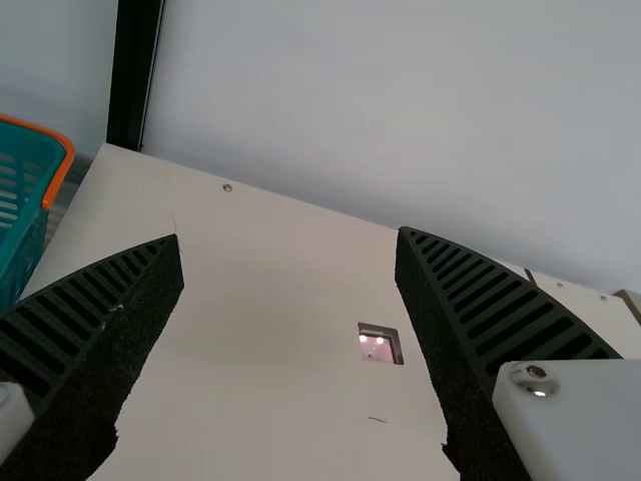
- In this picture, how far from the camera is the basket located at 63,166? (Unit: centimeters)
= 38.9
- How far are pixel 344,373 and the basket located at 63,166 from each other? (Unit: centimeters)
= 37.3
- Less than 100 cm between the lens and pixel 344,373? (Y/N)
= Y
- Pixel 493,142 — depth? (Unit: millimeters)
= 607
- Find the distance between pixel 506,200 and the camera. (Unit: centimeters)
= 69.8
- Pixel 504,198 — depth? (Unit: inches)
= 27.3
